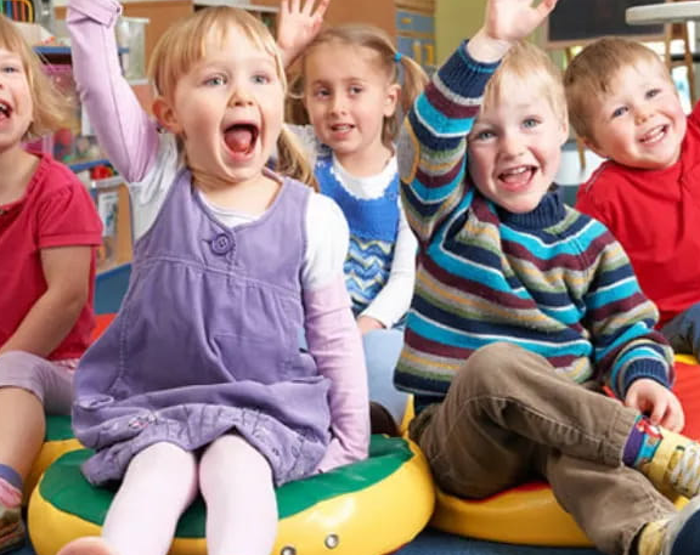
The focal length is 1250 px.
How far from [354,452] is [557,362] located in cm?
28

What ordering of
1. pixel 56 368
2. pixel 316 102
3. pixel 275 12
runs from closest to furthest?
pixel 56 368 < pixel 316 102 < pixel 275 12

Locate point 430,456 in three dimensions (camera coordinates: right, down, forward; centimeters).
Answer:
(10, 23, 161)

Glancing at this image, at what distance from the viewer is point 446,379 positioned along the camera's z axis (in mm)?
1639

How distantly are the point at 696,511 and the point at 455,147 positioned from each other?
0.55 meters

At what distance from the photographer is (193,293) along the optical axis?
147 cm

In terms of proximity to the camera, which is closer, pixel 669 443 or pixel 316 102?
pixel 669 443

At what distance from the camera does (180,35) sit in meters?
1.50

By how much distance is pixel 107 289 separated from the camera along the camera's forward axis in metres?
3.75

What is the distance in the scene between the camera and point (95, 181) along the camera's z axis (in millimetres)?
4041

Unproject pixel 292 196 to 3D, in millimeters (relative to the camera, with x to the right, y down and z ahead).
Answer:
(-71, -100, 1538)

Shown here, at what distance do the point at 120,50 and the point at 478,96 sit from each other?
2.79 m

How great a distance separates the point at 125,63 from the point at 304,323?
276 cm

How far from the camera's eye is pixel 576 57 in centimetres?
208

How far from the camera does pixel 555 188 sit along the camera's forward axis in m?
1.69

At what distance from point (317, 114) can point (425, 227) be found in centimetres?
62

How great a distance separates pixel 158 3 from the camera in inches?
185

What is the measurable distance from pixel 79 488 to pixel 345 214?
87cm

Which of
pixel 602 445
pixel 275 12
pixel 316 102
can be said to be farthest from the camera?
pixel 275 12

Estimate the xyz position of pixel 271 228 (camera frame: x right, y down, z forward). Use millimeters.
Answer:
(-94, -58, 1503)

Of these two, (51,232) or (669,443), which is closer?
(669,443)

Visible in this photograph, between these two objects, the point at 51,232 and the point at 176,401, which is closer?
the point at 176,401

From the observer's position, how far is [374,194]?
218 centimetres
